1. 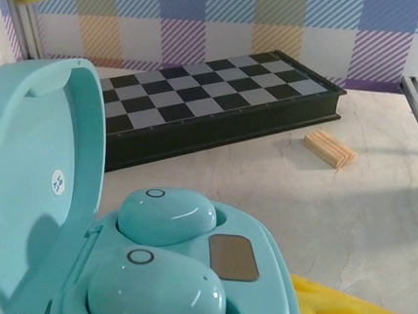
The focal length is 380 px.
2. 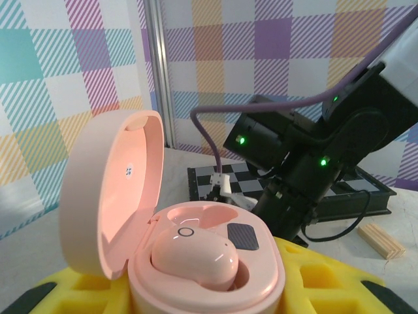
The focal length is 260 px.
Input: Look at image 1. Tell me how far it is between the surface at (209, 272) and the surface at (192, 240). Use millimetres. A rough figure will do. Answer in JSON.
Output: {"estimate_mm": 17}
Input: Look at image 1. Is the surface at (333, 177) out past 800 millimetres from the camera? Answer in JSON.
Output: {"estimate": false}
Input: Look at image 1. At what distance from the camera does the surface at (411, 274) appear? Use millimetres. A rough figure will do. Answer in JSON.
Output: {"estimate_mm": 349}
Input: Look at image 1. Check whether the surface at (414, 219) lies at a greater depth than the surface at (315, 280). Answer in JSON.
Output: {"estimate": true}
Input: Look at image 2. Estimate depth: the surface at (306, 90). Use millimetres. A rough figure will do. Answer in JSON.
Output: {"estimate_mm": 614}
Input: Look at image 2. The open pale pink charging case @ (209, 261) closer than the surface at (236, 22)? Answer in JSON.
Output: {"estimate": true}
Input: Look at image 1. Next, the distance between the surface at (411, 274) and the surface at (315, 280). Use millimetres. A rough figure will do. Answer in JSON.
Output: {"estimate_mm": 84}
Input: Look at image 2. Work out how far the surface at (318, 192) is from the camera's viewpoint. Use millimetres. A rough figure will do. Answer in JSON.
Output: {"estimate_mm": 260}
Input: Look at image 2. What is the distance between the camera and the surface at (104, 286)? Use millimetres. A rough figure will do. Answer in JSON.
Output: {"estimate_mm": 69}
